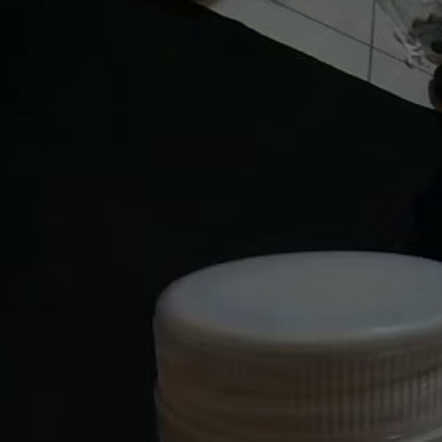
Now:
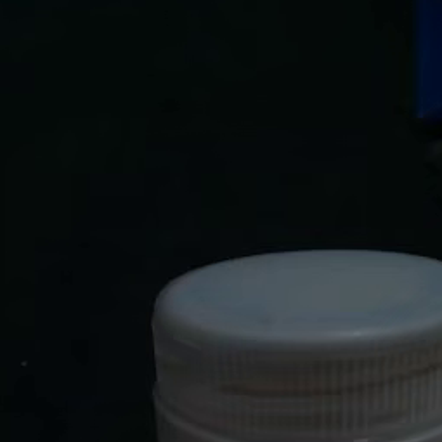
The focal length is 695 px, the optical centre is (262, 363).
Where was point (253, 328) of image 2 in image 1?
on the gripper
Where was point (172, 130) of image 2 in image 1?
hidden
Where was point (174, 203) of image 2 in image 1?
out of view
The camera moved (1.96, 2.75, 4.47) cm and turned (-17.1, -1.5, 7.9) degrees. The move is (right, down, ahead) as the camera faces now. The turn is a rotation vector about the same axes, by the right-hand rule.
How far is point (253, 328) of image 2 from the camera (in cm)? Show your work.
Match in image 1: it moves with the camera, so can't triangulate
Estimated depth ≈ 6.1 cm
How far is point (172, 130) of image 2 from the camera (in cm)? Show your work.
Match in image 1: hidden, so can't triangulate
Estimated depth ≈ 39.4 cm
